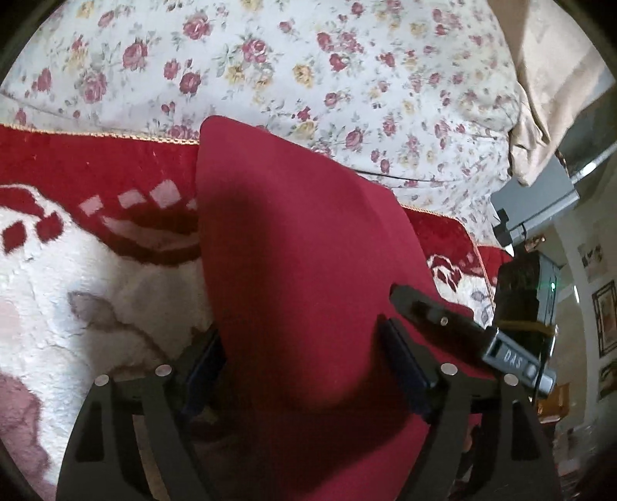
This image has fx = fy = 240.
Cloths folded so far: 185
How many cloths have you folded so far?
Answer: 185 cloths
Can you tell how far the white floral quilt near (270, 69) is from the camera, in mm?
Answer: 169 mm
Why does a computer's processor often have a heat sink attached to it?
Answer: It draws heat away from the processor so that it doesn't overheat.
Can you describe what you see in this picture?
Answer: A piece of plain dark red fabric lies between my black gripper fingers, over a red and white patterned blanket with white floral fabric behind it.
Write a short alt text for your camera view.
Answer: Black gripper fingers at a dark red cloth on patterned bedding.
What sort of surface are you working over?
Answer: A soft, patterned red and white blanket
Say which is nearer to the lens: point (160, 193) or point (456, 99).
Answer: Point (160, 193)
